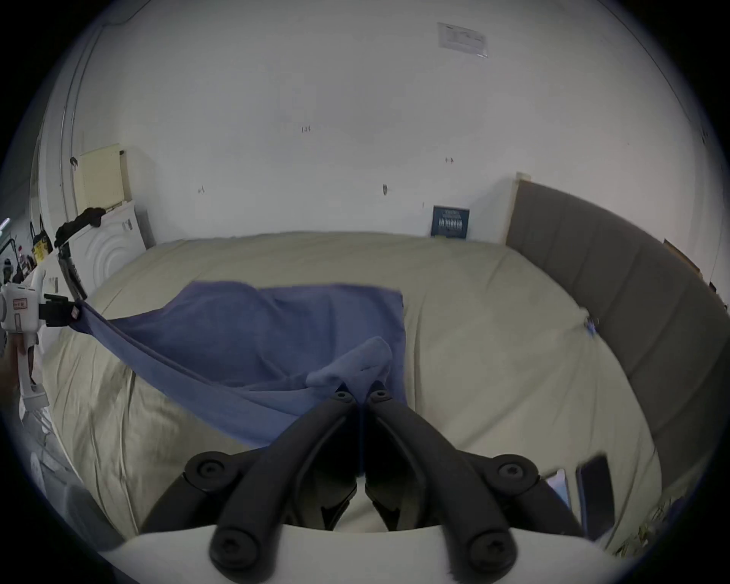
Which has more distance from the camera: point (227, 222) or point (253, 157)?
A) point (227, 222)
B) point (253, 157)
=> A
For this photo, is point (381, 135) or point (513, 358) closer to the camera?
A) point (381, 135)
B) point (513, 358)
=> B
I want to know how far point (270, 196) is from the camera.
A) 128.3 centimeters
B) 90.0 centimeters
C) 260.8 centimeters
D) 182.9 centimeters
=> B
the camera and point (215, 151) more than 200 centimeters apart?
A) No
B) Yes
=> A
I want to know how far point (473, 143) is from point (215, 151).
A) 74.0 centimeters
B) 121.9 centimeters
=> B
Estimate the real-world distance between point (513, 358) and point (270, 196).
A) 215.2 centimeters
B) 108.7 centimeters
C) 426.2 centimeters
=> B
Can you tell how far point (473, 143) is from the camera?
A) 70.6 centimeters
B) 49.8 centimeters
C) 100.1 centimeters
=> A
